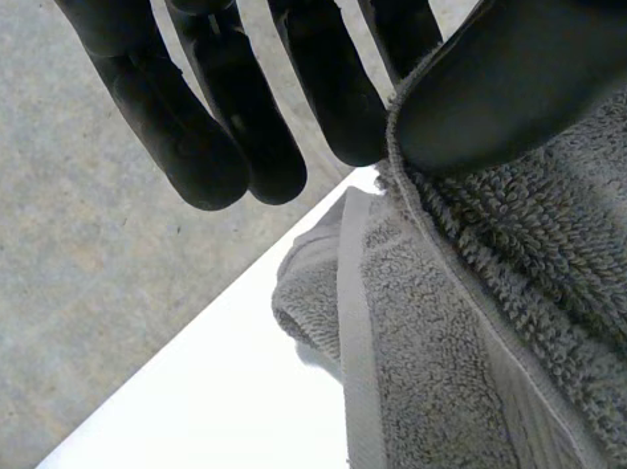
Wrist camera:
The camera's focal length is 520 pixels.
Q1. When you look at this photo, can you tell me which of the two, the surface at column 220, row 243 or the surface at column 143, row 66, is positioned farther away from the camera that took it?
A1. the surface at column 220, row 243

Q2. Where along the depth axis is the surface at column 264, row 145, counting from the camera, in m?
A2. 0.144 meters

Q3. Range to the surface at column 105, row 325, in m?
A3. 0.676 meters

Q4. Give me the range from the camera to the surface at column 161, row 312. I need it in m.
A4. 0.692 meters

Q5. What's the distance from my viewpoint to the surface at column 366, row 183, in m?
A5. 0.657 meters

